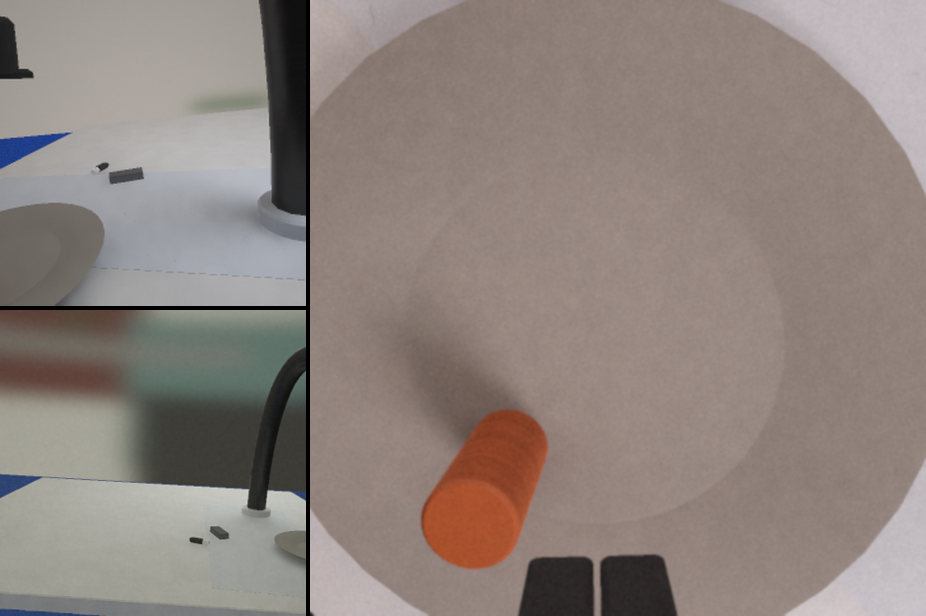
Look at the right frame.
Operator: Is the cylinder positioned to the left or right of the gripper in this frame?
(a) left
(b) right
Robot: a
Operator: tcp to the cylinder along the approach axis, how far
(a) 6.5 cm
(b) 9.7 cm
Robot: a
